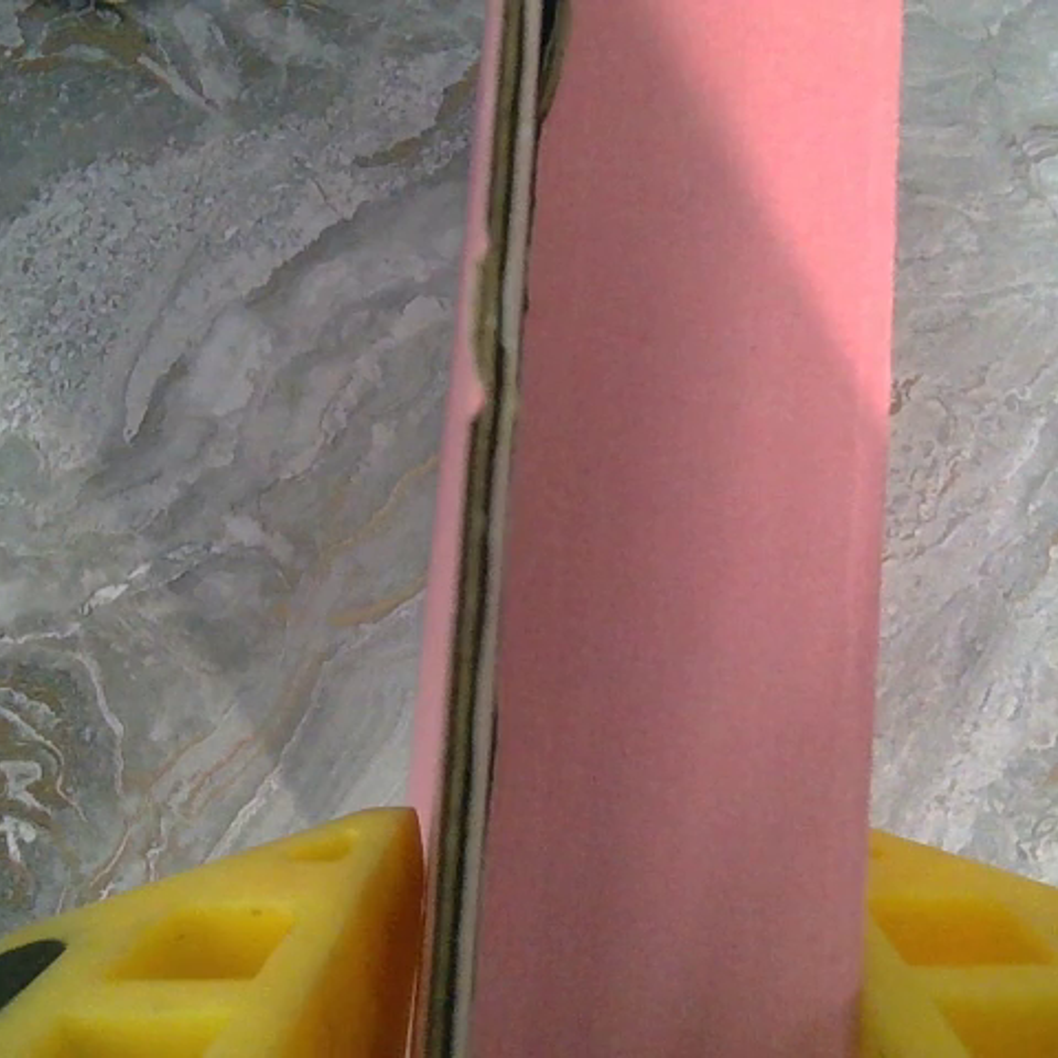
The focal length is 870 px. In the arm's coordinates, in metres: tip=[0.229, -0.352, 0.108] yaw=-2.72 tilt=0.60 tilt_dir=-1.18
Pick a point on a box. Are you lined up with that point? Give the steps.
Box: at (688, 441)
Spot straight below the gripper: (578, 855)
Error right in the image ≈ 0.007 m
Error up in the image ≈ 0.037 m
Image right, in the arm's axes = (cos(yaw), sin(yaw)) = (cos(-2.72), sin(-2.72)) = (-0.912, -0.409)
Image up, in the arm's axes = (-sin(yaw), cos(yaw)) = (0.409, -0.912)
Move = error right × image right + error up × image up = 0.007 × (-0.912, -0.409) + 0.037 × (0.409, -0.912) = (0.009, -0.037) m
Goal = tip + move = (0.229, -0.352) + (0.009, -0.037) = (0.238, -0.389) m
Length of the move = √(0.009² + (-0.037)²) = 0.038 m
Lined up (within 0.02 m)? 0.038 ≥ 0.02, so no
